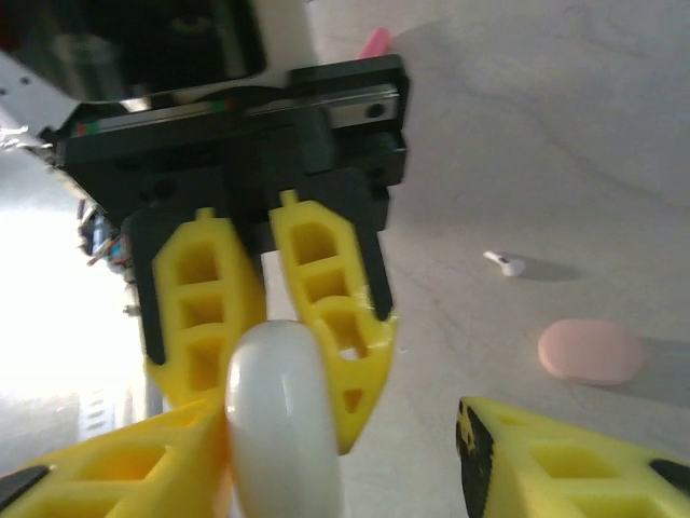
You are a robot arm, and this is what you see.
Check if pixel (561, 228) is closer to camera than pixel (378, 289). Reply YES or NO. NO
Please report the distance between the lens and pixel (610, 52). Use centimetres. 40.6 cm
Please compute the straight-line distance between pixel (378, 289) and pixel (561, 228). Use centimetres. 29.5 cm
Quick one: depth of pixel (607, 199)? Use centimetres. 34.2 cm
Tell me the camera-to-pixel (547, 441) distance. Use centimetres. 6.9 cm
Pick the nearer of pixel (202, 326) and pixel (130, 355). pixel (202, 326)
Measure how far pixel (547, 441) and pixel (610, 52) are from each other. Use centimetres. 46.7 cm
